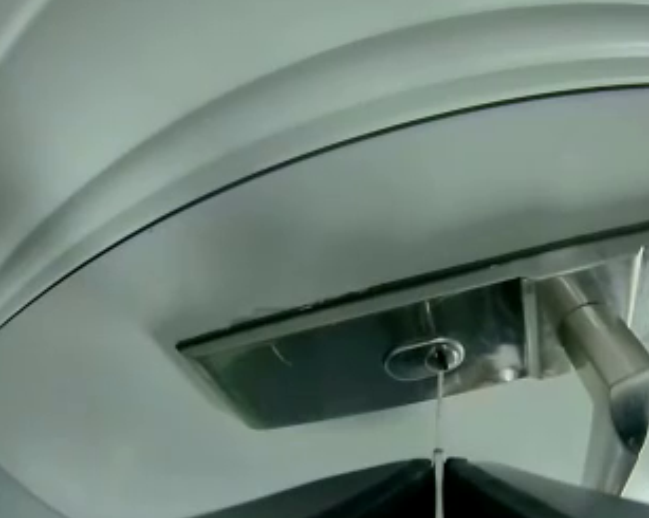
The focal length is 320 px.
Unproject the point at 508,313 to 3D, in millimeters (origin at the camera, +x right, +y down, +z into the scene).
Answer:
(74, 22, 114)

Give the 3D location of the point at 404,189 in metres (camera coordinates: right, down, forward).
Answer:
(0.029, -0.026, 0.116)

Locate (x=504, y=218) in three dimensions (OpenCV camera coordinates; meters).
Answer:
(0.068, -0.018, 0.111)

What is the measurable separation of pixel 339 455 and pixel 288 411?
7.4 centimetres

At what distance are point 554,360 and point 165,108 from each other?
0.623ft

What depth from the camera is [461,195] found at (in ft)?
0.365

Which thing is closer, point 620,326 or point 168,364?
point 620,326

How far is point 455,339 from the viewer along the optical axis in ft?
0.416

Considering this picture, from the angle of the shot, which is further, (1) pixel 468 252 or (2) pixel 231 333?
(2) pixel 231 333

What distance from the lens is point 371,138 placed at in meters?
0.111

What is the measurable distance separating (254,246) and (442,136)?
0.285 feet

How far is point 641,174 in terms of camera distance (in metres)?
0.086

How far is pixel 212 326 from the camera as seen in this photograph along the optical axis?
16.8 cm

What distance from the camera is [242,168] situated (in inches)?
4.99

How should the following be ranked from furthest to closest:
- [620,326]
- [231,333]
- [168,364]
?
[168,364] → [231,333] → [620,326]

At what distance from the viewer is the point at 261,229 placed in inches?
5.40

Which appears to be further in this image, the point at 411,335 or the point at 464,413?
the point at 464,413

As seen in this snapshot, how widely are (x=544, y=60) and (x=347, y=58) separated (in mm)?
63

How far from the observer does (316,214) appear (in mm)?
129

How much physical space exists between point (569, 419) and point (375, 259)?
0.600 ft

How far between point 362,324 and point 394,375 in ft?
0.108

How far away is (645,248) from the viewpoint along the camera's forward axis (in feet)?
0.283

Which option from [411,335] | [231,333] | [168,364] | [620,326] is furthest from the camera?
[168,364]
